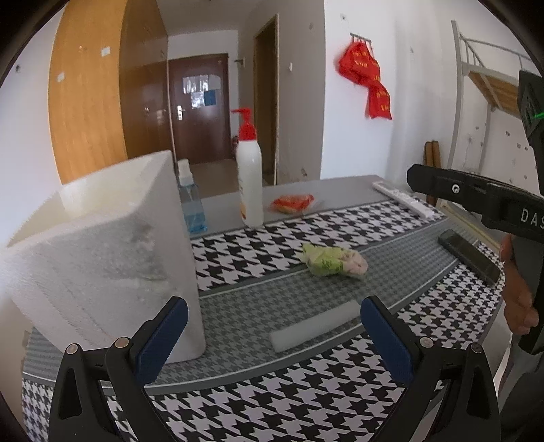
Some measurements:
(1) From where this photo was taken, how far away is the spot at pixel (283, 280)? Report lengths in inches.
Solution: 10.4in
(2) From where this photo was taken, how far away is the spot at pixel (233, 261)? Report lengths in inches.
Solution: 11.6in
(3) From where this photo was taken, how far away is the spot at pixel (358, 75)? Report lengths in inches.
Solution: 39.0in
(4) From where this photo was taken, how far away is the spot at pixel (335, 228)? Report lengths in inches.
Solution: 14.2in
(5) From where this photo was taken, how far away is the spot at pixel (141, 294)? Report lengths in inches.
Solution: 4.3in
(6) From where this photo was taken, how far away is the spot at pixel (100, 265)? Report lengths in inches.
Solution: 3.4in
